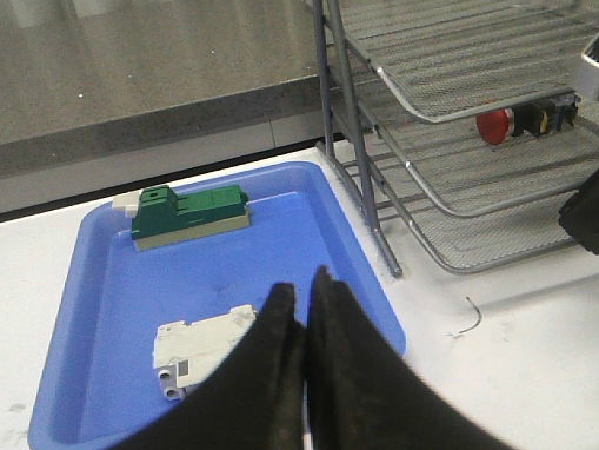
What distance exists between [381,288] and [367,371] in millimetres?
381

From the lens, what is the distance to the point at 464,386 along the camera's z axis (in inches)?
15.98

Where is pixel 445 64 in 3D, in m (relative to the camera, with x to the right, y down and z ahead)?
(0.127, -0.140, 0.495)

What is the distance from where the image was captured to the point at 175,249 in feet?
1.950

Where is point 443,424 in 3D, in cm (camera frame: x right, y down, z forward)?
(1.7, 2.3, 6.9)

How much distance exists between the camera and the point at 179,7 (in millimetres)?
1111

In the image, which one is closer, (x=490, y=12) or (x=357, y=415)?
(x=357, y=415)

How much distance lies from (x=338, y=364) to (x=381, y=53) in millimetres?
498

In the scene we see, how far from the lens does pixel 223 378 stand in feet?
0.266

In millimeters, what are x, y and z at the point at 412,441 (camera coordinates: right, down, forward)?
(12, 24, 65)

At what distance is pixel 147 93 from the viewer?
0.728 m

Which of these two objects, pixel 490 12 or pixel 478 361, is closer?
pixel 478 361

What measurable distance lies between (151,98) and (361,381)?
0.682m

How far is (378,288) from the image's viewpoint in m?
0.458

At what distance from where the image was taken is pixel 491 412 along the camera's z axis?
0.386 metres

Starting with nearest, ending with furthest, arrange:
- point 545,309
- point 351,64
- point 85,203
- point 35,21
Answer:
point 545,309, point 351,64, point 85,203, point 35,21

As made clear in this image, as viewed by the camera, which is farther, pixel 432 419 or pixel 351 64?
pixel 351 64

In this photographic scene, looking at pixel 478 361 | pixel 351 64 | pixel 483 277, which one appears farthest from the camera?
pixel 351 64

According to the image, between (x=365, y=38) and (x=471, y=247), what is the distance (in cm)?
23.8

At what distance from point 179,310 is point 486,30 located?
0.392 meters

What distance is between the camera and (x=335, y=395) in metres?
0.081

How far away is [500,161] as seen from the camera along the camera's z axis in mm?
609

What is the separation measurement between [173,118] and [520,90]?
40.9cm
